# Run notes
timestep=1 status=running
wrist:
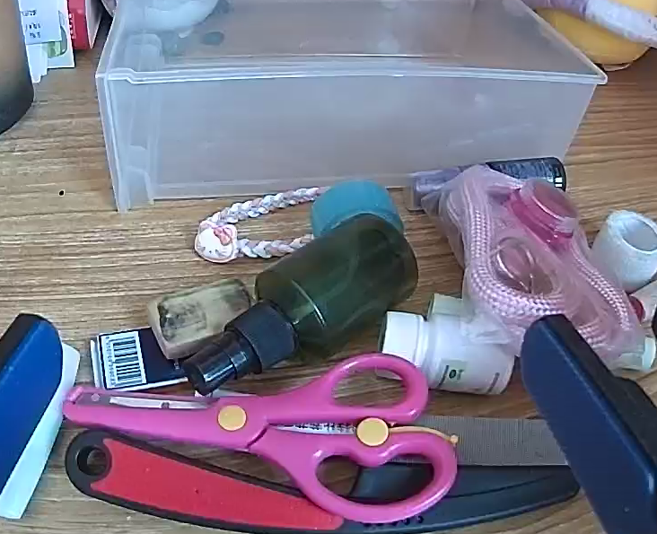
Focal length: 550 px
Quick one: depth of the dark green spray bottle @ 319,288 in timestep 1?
approximately 19.2cm
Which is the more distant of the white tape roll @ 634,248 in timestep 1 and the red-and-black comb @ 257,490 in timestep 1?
the white tape roll
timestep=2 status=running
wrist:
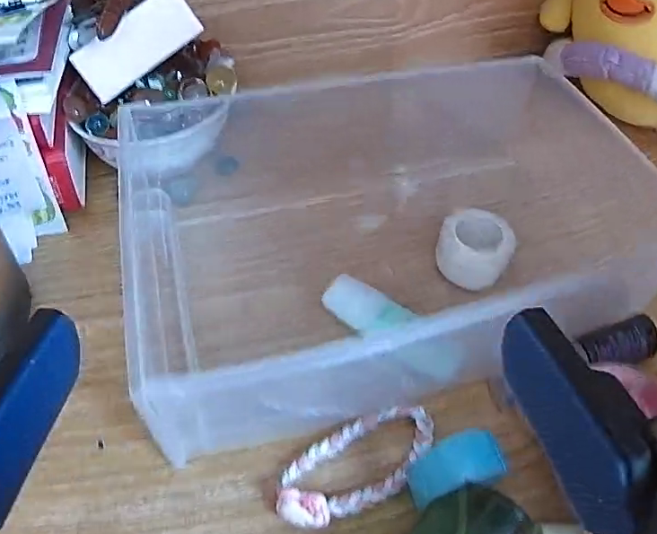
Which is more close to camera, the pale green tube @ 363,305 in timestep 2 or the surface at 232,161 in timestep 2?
the pale green tube @ 363,305 in timestep 2
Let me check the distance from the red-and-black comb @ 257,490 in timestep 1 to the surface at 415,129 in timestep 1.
approximately 18.1cm
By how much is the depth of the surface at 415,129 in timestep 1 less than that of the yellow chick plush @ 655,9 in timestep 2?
4.4cm
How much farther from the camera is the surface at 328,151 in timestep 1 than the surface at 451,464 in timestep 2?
6.4cm
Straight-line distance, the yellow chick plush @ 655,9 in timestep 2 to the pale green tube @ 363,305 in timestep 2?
approximately 29.0cm
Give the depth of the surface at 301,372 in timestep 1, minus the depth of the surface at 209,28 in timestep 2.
-13.6cm
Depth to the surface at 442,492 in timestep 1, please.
approximately 15.9cm
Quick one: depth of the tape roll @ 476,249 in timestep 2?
approximately 29.2cm
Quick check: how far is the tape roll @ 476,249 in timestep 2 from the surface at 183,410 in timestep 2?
approximately 18.0cm
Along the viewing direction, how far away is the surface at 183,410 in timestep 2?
approximately 18.1cm
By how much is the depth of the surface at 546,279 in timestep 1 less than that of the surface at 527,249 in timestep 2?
11.5cm
